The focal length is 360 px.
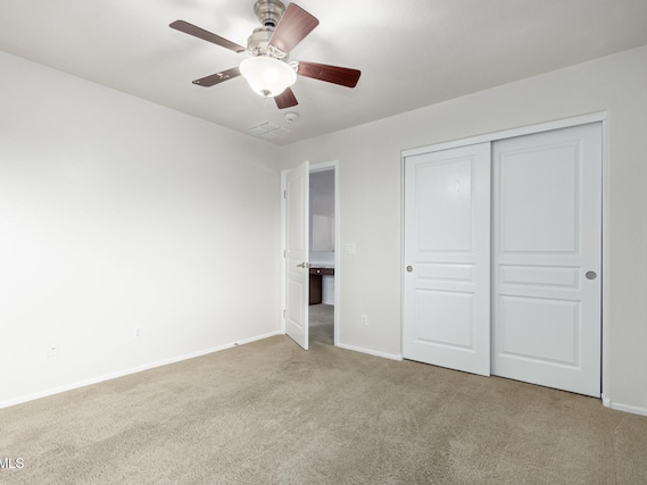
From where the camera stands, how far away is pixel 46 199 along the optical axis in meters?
2.61

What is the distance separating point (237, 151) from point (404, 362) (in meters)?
2.93

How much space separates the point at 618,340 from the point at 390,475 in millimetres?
1936

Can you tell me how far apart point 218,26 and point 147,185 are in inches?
66.2

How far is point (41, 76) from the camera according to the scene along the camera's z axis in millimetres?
2590

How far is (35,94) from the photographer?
2565 millimetres

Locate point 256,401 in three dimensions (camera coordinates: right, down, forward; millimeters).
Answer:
(-494, 1162, 2585)

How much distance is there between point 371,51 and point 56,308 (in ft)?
9.88

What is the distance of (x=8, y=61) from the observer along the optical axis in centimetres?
243

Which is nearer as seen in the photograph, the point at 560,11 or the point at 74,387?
the point at 560,11

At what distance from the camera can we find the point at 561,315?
9.45 ft

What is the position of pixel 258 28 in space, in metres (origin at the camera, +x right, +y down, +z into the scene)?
(-0.37, -1.23, 2.03)

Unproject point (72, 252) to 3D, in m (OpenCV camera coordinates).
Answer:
(-2.00, 0.08, 2.74)

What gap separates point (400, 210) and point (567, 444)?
2.22m

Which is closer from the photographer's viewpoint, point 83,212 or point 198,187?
point 83,212

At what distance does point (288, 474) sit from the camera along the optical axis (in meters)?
1.77

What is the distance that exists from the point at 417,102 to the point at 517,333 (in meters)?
2.23

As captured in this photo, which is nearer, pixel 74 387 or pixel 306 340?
pixel 74 387

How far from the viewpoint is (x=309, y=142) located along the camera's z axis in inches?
171

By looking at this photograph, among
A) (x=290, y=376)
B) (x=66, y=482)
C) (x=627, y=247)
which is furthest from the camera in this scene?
(x=290, y=376)

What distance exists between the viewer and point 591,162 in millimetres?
2753

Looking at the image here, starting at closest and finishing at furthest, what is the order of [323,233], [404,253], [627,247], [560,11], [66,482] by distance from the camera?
[66,482] < [560,11] < [627,247] < [404,253] < [323,233]

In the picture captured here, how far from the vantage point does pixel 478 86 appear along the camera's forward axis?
10.1 feet
